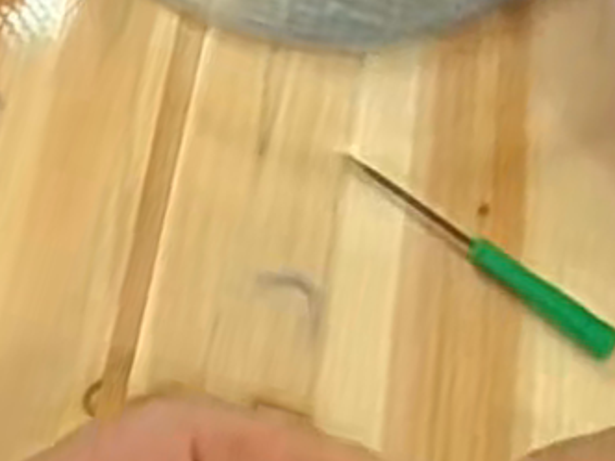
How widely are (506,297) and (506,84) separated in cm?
7.7

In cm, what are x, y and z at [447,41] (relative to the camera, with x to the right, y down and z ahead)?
(4.6, -6.2, 45.2)

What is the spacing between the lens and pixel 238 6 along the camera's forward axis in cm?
45.8

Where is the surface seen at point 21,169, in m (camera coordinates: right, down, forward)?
(-0.088, -0.019, 0.428)

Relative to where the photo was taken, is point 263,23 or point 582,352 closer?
point 582,352

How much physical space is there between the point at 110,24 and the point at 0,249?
8.7 centimetres

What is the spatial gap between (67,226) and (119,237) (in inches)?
0.64

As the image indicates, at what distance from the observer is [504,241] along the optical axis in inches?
16.47

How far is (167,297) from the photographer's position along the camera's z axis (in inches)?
16.04

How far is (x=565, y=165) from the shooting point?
1.413 feet

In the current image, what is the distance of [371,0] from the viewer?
0.441 m

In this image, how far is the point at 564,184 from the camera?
428 millimetres

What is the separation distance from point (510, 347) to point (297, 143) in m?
0.093

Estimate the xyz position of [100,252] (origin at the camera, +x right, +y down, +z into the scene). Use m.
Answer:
(-0.061, 0.006, 0.415)

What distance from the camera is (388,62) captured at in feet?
1.472

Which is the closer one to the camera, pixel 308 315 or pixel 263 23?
pixel 308 315

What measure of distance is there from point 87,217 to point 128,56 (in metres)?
0.060

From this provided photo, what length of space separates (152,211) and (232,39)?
69 mm

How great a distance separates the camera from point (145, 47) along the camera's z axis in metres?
0.451

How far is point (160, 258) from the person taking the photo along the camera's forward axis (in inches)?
16.31
